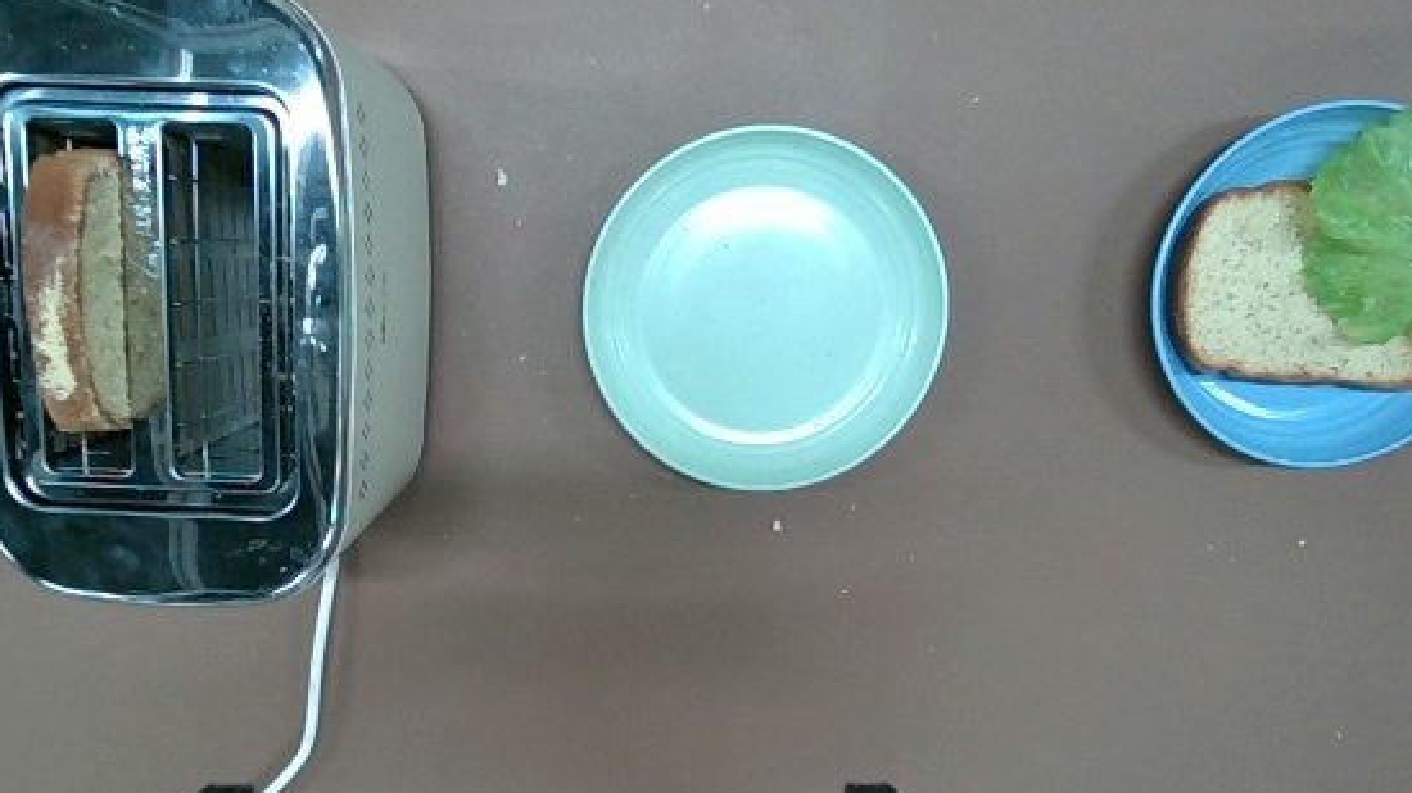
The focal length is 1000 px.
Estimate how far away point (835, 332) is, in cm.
55.9
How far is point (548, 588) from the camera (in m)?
0.597
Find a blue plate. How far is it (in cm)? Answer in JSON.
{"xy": [1284, 424], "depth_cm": 56.4}
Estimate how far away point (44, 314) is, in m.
0.339
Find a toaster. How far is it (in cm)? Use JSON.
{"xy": [268, 147], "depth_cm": 37.6}
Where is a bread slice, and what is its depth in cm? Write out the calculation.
Pixel: (1251, 322)
Edges: (1294, 380), (1308, 183)
Span in pixels = √((1308 − 1294)² + (380 − 183)²) = 197 px
Actual span ≈ 10.7 cm
Distance = focal length × actual span / span in pixels = 1000 × 10.7 / 197 = 54.3 cm
